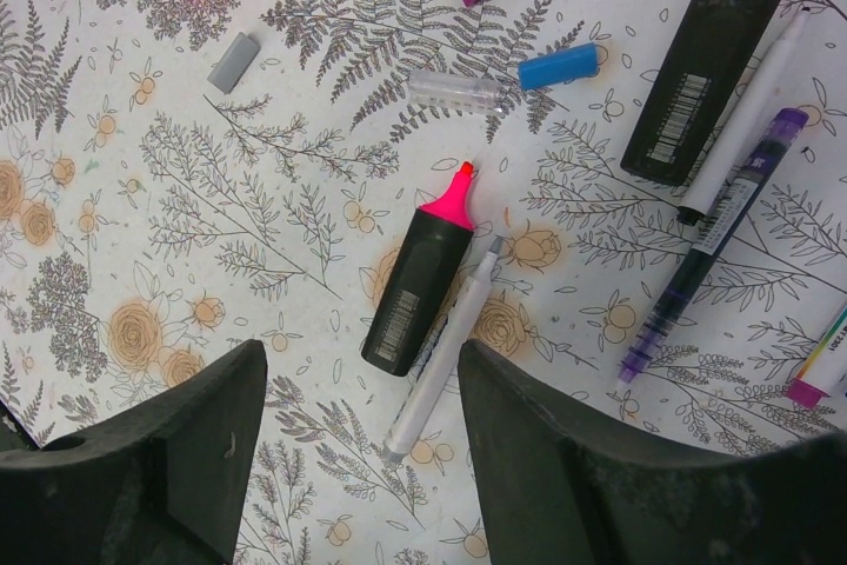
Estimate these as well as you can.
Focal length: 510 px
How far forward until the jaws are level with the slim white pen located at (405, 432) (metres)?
0.015 m
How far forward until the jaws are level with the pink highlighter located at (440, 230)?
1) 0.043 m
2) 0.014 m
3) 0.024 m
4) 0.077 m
4
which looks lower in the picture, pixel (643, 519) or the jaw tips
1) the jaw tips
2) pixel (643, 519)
2
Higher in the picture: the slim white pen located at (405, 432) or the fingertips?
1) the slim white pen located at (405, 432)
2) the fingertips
2
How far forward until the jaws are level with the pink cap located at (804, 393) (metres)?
0.006 m
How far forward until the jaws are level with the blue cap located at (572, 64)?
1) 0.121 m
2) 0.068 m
1
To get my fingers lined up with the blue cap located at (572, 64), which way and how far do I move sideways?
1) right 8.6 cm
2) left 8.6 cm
1
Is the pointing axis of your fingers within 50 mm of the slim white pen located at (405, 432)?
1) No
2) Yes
1
